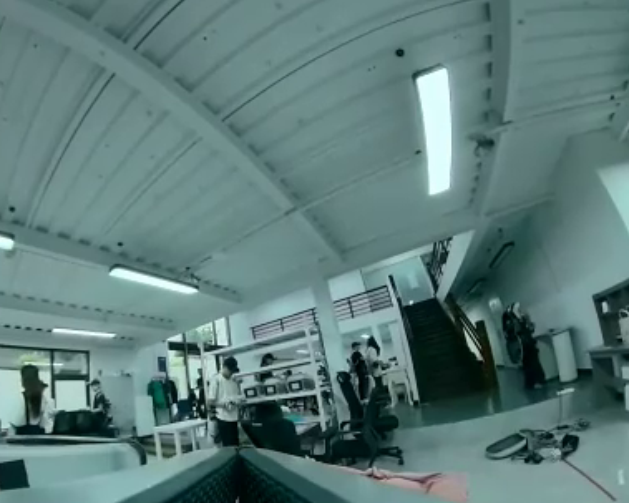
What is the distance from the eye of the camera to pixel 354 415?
2645mm

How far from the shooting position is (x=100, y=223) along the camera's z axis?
1.869 m

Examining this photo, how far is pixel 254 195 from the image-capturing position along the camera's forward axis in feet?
7.694

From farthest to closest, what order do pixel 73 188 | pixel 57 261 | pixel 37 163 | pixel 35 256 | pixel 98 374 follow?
pixel 98 374, pixel 57 261, pixel 35 256, pixel 73 188, pixel 37 163

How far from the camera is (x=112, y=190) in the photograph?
166.9 cm

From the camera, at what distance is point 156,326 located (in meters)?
3.872

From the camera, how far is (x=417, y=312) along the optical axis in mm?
4981

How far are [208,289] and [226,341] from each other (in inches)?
49.91

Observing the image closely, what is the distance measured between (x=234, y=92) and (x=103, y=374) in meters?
5.110

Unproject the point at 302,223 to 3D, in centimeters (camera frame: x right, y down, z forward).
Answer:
(-11.2, -28.6, 262.6)

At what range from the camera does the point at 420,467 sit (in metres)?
2.021

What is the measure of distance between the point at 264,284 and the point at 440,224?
2709 millimetres

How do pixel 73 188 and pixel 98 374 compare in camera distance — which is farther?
pixel 98 374

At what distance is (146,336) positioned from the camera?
3.984 meters

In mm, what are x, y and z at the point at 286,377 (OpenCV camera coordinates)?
(-320, 1674, 3070)

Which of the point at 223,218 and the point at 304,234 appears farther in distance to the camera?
the point at 304,234

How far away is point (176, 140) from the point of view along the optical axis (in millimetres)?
1608

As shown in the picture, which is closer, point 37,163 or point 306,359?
point 37,163

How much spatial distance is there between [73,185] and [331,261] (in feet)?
10.499

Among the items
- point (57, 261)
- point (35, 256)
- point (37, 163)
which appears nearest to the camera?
point (37, 163)

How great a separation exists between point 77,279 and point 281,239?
2.738 metres

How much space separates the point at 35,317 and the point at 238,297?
11.620 ft

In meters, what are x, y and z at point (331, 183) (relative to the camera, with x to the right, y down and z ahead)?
(0.168, -0.653, 2.534)
